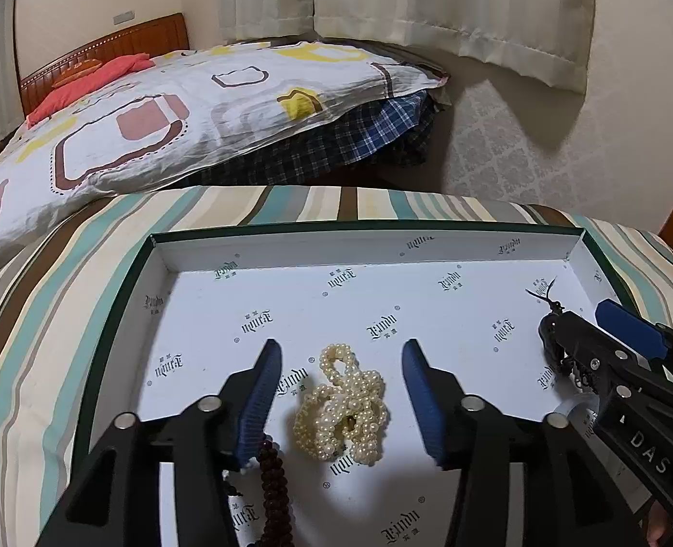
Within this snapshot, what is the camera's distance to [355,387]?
0.124 metres

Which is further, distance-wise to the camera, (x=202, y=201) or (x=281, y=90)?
(x=281, y=90)

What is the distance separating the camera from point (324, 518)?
9.6 centimetres

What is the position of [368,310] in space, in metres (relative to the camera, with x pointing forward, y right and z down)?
(0.170, 0.019, 0.021)

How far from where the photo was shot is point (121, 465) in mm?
46

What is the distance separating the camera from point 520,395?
5.16 inches

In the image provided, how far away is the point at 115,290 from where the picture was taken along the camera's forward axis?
0.584 ft

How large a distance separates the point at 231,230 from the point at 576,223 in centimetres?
36.7

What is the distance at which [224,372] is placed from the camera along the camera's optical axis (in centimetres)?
14.3

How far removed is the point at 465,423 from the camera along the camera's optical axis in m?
0.069

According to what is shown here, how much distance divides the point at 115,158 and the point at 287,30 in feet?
2.823

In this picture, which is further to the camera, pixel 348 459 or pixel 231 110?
pixel 231 110

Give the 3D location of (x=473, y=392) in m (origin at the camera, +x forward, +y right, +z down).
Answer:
(0.135, 0.071, 0.062)

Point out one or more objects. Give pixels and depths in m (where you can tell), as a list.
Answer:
- shallow box lid (159, 270): 0.174 m
- striped cushion (29, 328)
- patterned quilt (173, 106): 0.412 m

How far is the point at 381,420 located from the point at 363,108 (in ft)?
2.043

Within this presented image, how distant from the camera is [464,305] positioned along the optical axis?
0.172m

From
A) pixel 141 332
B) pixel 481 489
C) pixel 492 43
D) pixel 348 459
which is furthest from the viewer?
pixel 492 43

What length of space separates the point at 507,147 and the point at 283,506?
0.846 metres
